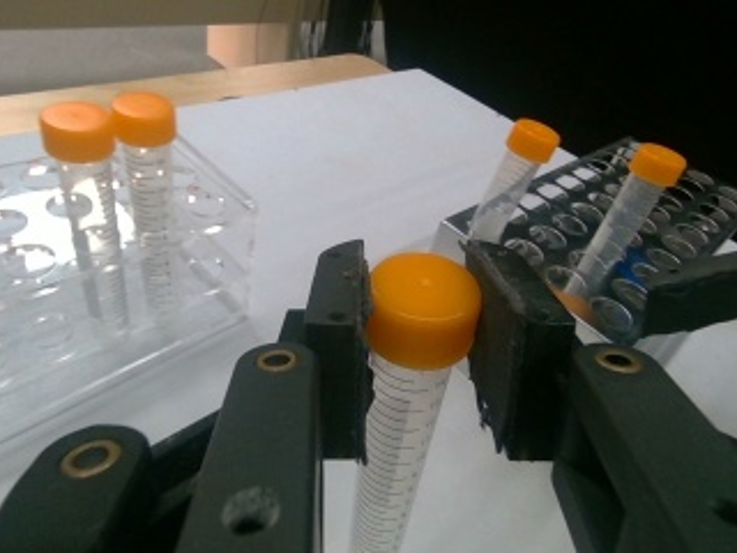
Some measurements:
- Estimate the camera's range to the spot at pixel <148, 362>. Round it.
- About 0.23 meters
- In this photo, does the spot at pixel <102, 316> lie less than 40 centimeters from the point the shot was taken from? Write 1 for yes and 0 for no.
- 1
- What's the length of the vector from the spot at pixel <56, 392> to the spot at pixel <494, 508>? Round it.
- About 0.20 meters
